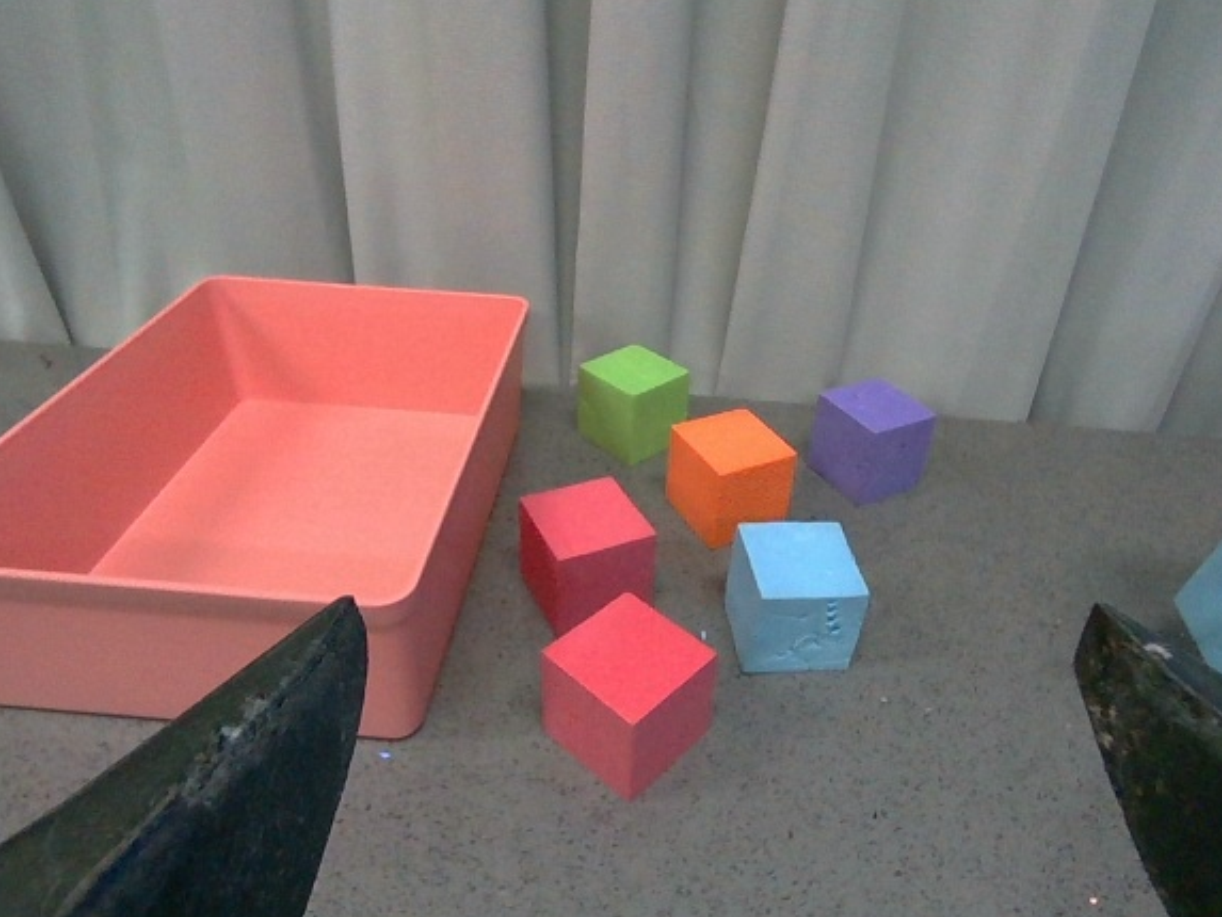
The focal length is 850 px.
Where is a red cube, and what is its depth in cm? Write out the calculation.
Position in the image: (630, 674)
Opposite edges: (564, 635), (692, 745)
Apparent span = √((692 − 564)² + (745 − 635)²) = 169 px
Physical span ≈ 8.3 cm
Depth = focal length × physical span ÷ apparent span = 850 × 8.3 ÷ 169 = 41.7 cm
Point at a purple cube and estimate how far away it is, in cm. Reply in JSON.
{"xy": [873, 431], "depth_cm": 56.8}
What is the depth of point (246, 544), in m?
0.528
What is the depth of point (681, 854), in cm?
37.1
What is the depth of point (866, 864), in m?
0.371
